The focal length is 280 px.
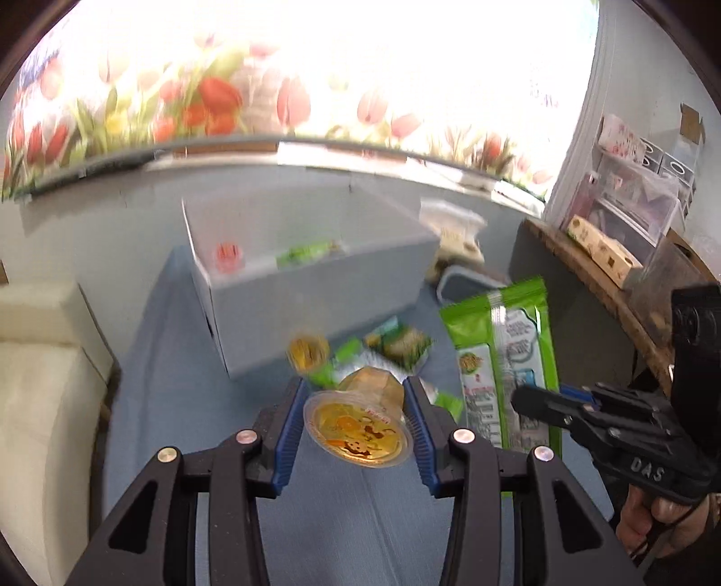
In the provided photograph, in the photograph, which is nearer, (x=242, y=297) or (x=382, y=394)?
(x=382, y=394)

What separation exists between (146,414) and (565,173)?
1.032 metres

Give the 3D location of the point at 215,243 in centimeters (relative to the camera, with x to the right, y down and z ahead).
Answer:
(-20.7, -10.1, 36.2)

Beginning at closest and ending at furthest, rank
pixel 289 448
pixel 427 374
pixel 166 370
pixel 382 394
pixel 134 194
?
1. pixel 289 448
2. pixel 382 394
3. pixel 166 370
4. pixel 427 374
5. pixel 134 194

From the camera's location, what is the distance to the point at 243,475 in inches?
2.46

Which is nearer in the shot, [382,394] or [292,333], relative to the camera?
[382,394]

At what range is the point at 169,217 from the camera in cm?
45.2

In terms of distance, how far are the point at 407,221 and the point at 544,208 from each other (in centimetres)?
60.2

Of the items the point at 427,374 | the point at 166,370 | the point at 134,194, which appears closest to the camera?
the point at 166,370

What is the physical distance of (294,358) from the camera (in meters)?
0.287

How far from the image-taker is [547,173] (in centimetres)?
59.3

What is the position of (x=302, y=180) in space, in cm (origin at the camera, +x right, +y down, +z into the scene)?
(-10.5, -25.6, 48.9)

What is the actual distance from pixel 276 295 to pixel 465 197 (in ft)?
1.813

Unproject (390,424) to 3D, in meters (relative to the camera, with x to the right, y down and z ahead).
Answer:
(0.014, 0.046, 0.105)

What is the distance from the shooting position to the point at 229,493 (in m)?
0.054

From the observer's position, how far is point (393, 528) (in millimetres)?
182

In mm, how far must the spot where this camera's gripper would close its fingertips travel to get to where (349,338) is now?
210

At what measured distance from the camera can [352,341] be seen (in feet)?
1.061

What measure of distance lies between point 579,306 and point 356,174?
121.3 centimetres

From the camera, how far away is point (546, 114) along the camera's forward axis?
18.31 inches

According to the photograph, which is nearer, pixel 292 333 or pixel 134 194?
pixel 292 333

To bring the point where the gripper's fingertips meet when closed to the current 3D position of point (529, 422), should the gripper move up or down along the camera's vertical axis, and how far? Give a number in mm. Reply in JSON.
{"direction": "down", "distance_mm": 34}

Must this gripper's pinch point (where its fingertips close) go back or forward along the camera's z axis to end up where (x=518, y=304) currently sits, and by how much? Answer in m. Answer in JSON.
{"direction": "forward", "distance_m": 0.021}

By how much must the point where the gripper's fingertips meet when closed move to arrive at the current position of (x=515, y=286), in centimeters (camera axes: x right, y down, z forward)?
(10.1, -5.1, 2.4)

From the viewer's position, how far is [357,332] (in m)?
0.351

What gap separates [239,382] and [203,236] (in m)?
0.221

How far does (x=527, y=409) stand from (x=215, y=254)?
1.326 ft
